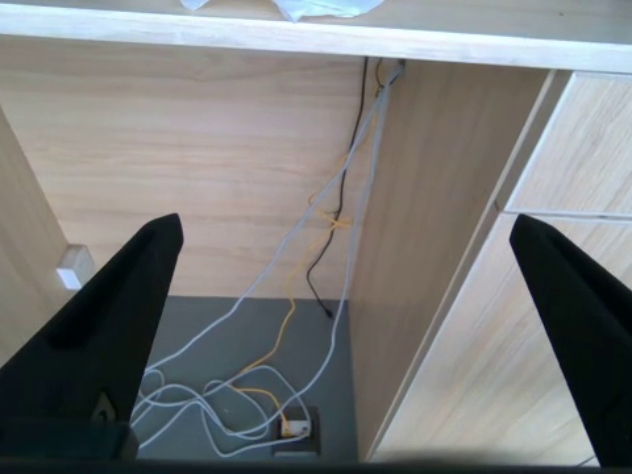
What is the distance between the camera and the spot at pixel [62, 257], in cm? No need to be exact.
113
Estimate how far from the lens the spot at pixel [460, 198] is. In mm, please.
487
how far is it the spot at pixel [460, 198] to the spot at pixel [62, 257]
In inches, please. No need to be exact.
41
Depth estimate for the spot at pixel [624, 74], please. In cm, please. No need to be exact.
26
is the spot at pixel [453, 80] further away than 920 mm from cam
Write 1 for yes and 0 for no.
0
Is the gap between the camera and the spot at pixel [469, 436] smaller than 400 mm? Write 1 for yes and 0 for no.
0
